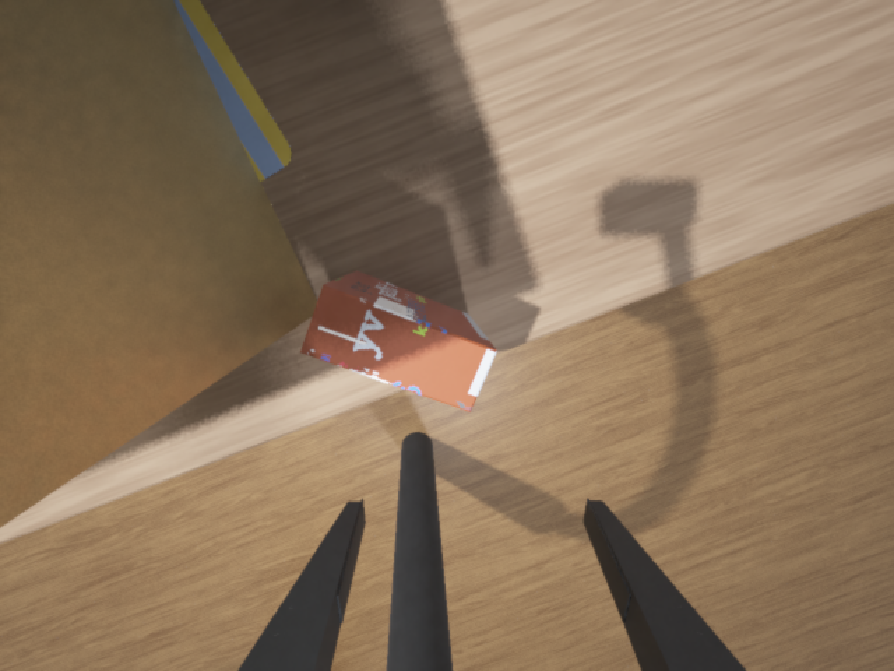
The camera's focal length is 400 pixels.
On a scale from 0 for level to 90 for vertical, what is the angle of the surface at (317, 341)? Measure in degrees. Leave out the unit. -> 0
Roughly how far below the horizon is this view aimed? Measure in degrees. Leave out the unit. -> 77
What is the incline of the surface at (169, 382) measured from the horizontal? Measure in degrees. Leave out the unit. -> 90
